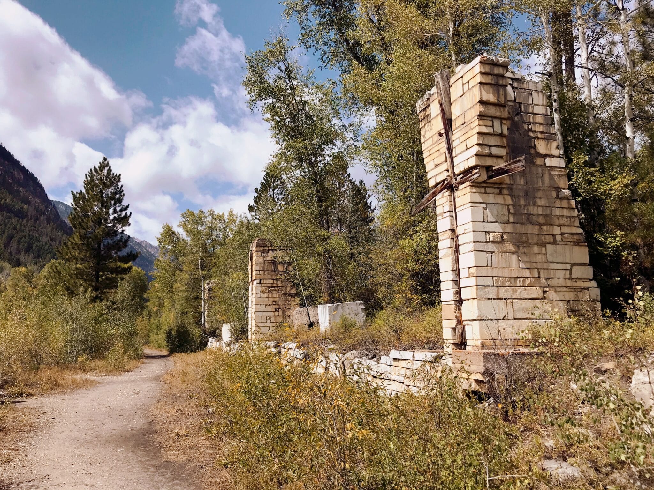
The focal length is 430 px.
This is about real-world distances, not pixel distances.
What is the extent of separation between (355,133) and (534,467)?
16327 mm

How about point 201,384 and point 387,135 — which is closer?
point 201,384

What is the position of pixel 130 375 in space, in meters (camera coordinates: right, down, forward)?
(-7.34, 4.89, 15.97)

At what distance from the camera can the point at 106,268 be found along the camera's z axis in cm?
2961

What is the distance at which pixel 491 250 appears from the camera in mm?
6230

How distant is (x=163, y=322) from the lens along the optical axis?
31891mm

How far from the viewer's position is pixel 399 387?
22.2 ft

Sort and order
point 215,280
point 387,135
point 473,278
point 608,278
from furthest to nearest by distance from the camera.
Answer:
point 215,280 → point 387,135 → point 608,278 → point 473,278

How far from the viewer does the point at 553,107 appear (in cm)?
980

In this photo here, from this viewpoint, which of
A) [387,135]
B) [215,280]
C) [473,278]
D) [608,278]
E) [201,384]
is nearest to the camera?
[473,278]

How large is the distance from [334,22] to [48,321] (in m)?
17.4

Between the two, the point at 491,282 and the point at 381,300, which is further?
the point at 381,300

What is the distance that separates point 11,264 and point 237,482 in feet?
290

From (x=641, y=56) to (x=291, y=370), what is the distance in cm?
1431

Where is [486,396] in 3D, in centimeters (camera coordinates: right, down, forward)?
(202, 191, 541)

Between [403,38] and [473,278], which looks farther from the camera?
[403,38]

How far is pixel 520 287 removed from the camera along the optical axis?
625cm

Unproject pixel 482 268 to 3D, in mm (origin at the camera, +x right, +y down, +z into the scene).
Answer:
(2229, 332, 6125)

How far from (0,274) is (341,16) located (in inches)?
2363

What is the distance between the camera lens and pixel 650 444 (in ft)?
9.07

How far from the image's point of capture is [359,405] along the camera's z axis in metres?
3.84

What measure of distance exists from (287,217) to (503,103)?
10.8 meters

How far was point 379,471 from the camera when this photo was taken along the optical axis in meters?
3.42
